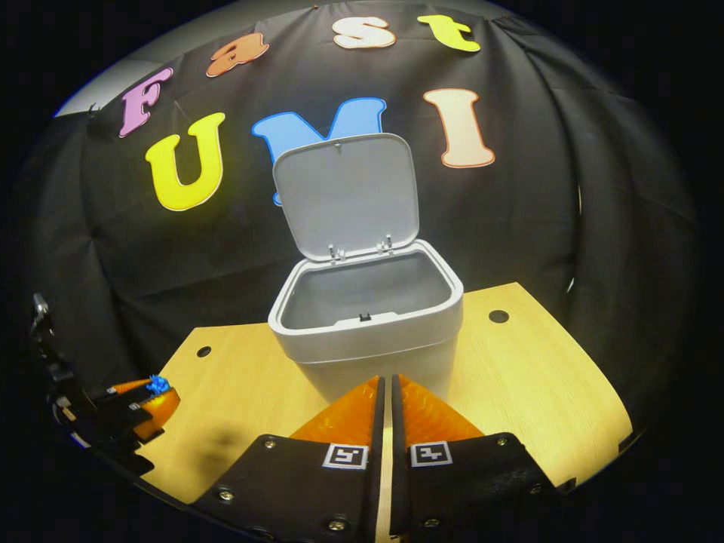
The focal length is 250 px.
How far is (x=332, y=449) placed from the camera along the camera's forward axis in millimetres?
62

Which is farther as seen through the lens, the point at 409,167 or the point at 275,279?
the point at 275,279

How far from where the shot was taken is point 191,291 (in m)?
0.680

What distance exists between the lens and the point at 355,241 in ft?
1.268

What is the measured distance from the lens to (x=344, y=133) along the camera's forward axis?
1.729ft

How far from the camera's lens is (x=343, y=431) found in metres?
0.081

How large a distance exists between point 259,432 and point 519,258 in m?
0.915

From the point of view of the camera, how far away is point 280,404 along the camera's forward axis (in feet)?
1.351

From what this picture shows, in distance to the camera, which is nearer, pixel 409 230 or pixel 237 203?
pixel 409 230

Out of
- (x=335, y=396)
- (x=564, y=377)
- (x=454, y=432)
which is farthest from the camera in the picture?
(x=564, y=377)

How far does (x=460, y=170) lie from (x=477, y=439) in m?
0.690

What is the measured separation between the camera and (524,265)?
2.255 ft

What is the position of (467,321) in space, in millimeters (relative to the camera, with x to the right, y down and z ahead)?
(268, 146, 563)

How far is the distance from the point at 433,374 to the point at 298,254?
54.3cm

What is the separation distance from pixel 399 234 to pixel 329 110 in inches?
17.82

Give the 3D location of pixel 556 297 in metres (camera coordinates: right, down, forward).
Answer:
(0.749, 0.111, 0.702)

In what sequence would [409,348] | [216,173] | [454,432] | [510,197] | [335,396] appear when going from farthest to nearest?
[510,197]
[216,173]
[335,396]
[409,348]
[454,432]

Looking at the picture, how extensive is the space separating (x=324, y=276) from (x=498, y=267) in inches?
23.69

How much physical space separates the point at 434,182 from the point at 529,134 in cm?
38.9

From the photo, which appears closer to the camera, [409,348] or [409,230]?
[409,348]

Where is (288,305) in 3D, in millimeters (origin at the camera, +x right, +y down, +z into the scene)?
(-94, 47, 294)

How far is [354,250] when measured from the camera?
0.395 meters

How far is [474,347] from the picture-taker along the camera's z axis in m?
0.476
